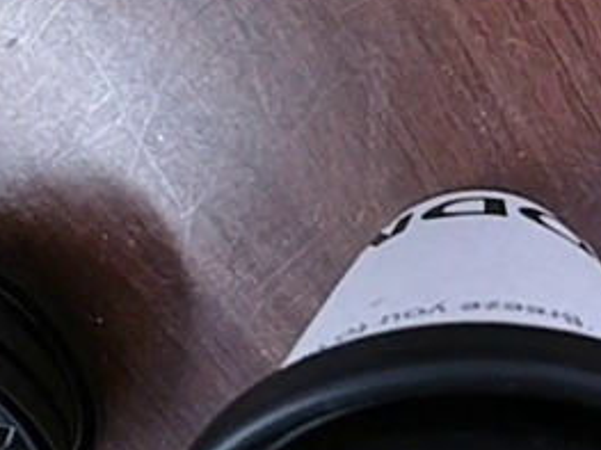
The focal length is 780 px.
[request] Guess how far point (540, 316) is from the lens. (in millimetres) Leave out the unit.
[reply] 87
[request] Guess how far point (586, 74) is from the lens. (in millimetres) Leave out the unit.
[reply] 167
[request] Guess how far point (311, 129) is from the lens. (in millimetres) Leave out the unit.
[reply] 187
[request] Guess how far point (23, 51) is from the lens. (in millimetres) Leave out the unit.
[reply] 198
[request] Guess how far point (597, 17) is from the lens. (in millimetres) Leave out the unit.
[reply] 162
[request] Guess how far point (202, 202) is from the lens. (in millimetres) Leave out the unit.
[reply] 200
